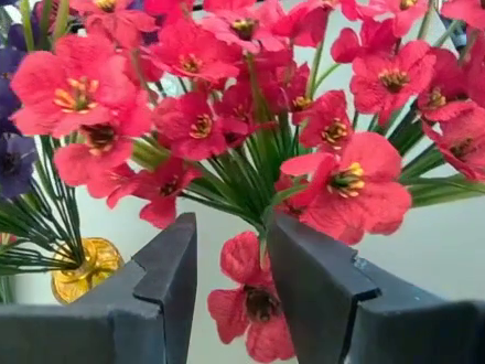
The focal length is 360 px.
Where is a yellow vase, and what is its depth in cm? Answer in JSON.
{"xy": [85, 270], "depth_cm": 34.0}
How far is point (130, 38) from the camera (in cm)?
14.8
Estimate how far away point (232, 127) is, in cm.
15.1
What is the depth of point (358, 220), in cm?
10.2
